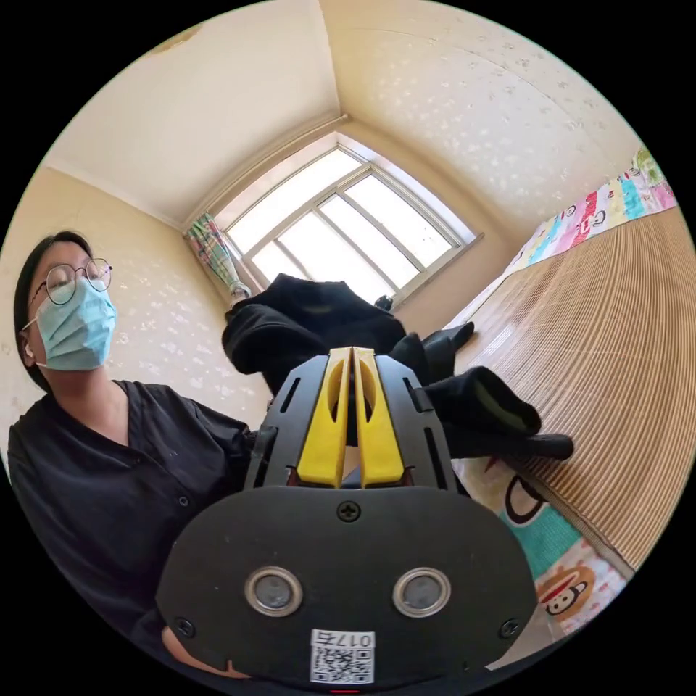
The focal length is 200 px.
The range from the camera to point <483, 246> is 1.55 m.
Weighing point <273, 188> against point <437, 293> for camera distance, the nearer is point <437, 293>.
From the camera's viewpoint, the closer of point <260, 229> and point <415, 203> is point <415, 203>.
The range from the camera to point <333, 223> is 1.99 m.
